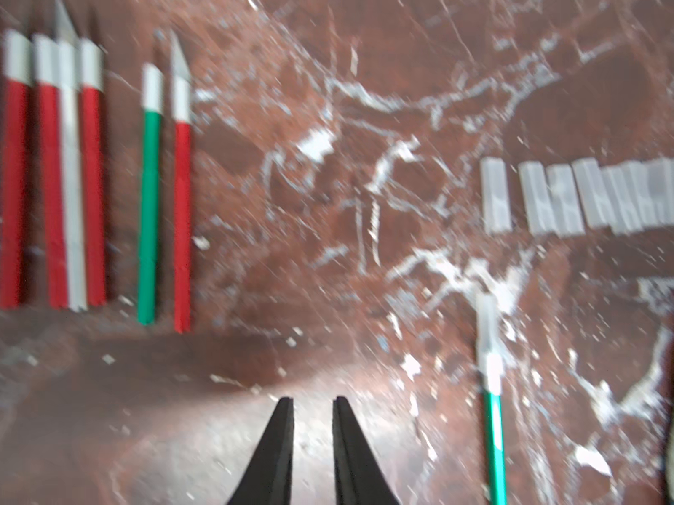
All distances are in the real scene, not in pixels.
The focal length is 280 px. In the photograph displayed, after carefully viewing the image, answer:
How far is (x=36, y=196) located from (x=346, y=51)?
17.1 cm

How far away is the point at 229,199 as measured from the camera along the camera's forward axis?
0.14 meters

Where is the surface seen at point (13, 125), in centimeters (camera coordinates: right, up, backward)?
(-14.3, 5.2, -11.2)

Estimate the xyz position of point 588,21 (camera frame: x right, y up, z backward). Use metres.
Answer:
(0.172, 0.150, -0.211)

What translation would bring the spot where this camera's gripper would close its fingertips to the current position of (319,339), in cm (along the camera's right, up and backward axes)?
(-0.1, 0.7, -5.3)

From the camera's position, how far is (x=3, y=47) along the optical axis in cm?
11.7

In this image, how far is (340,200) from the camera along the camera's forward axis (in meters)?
0.16

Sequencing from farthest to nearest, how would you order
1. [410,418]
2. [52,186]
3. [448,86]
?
[448,86] > [410,418] > [52,186]

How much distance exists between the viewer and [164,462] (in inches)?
4.93

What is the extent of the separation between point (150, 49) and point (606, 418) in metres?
0.33

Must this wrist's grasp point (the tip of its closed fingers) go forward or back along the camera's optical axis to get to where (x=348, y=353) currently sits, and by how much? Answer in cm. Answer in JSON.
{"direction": "forward", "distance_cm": 5.6}

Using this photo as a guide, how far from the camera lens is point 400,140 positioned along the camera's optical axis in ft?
0.55

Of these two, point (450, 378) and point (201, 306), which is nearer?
point (201, 306)

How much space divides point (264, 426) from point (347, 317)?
6.5cm

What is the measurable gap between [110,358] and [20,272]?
0.05 meters

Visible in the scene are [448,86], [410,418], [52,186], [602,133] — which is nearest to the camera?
[52,186]

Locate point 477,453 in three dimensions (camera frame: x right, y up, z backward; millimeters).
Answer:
(78, -106, -167)

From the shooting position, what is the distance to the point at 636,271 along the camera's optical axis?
0.21 meters

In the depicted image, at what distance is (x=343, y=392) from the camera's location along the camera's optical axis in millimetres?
149

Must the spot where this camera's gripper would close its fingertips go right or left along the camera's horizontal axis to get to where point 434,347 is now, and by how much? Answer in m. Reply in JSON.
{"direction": "right", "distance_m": 0.062}

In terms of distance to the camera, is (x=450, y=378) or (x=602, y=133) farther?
(x=602, y=133)

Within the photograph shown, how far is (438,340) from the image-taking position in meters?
0.17

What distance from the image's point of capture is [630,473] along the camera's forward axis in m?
0.20

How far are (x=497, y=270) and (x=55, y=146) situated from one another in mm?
238

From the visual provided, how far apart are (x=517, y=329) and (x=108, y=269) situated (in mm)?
225

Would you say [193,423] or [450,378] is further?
[450,378]

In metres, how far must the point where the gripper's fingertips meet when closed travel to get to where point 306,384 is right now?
0.05
